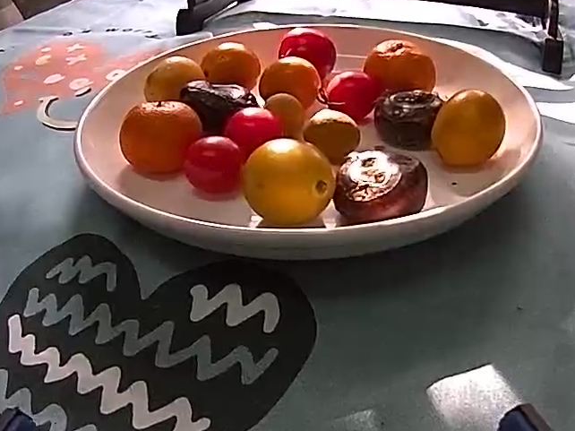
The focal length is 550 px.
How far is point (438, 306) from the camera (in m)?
0.210
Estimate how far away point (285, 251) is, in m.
0.209
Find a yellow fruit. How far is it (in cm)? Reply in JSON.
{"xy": [287, 174], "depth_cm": 22.4}
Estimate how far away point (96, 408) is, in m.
0.191
